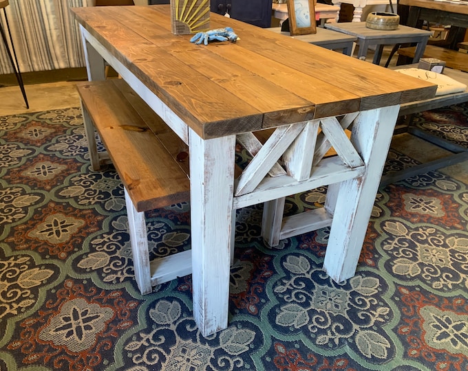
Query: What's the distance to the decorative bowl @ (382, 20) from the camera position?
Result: Estimated at 469.1 cm.
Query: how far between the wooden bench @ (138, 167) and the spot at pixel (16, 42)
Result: My estimate is 327.4 cm.
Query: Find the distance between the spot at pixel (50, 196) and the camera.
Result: About 338.9 cm from the camera.
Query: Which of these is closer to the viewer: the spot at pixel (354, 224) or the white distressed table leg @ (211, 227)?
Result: The white distressed table leg @ (211, 227) sits closer.
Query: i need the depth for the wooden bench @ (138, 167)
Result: Looks like 253.2 cm.
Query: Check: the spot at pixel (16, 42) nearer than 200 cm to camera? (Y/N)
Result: N.
